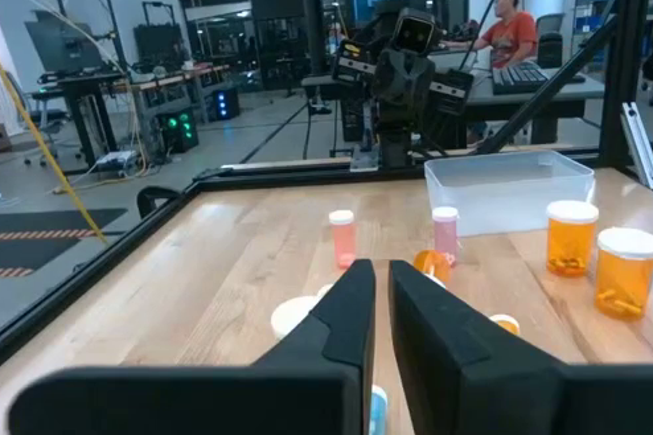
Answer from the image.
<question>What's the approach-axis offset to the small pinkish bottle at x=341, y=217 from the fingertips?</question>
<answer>332 mm.</answer>
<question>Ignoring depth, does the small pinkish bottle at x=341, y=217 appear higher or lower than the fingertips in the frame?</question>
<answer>Higher.</answer>
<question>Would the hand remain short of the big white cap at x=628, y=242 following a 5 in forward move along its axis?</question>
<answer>Yes.</answer>
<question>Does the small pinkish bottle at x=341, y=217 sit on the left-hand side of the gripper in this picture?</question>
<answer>Yes.</answer>
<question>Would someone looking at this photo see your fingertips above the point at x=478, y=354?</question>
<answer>Yes.</answer>
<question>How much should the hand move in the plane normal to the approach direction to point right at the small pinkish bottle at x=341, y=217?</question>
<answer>Left 13 mm, down 113 mm.</answer>
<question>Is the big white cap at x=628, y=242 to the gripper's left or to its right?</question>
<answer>Right.</answer>
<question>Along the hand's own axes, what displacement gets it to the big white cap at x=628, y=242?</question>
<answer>Right 218 mm, down 88 mm, forward 214 mm.</answer>
